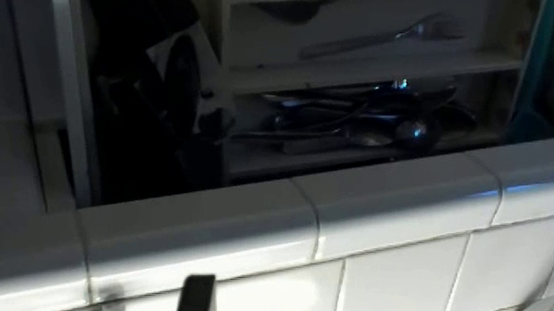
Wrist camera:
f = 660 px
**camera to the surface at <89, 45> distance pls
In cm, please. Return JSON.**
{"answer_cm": 47.4}

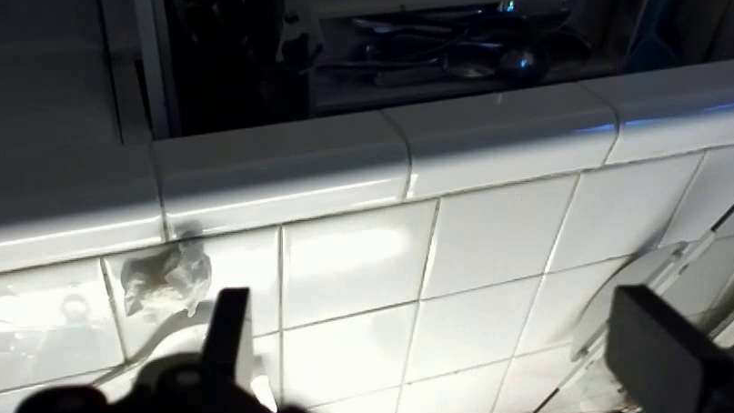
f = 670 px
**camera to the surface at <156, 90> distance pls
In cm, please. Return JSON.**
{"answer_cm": 44.2}

